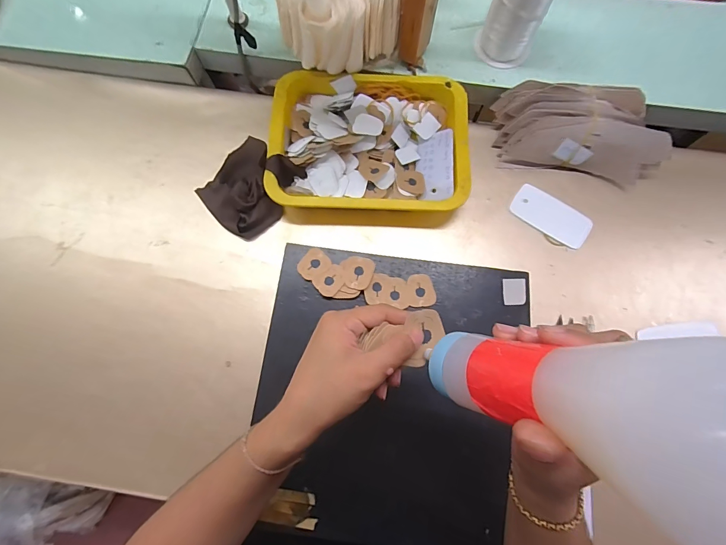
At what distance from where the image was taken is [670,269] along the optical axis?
44.2cm

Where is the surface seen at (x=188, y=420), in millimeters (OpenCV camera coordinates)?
(-197, 167, 401)

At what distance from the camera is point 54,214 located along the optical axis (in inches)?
18.18

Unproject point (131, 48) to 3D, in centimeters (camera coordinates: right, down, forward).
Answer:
(-33.5, -32.3, 50.9)

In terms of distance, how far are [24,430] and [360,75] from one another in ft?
1.936

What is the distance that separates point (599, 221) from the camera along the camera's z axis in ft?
1.524

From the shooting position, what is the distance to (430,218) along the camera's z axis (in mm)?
471

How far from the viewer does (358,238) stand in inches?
18.12

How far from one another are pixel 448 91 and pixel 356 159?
0.523 ft

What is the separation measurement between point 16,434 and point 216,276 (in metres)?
0.281

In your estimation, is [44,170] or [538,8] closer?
[538,8]

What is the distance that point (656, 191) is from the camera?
0.467 metres

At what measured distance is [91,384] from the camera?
0.418 meters

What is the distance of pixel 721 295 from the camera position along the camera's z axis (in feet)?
1.455

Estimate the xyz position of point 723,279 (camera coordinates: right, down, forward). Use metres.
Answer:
(0.455, 0.008, 0.445)

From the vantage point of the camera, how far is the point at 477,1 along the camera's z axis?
1.717ft

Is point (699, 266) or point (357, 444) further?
point (699, 266)

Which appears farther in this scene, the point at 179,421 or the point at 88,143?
the point at 88,143

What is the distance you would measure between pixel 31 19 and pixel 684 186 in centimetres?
97.6

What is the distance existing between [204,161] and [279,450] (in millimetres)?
384

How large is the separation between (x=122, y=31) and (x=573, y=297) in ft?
2.436
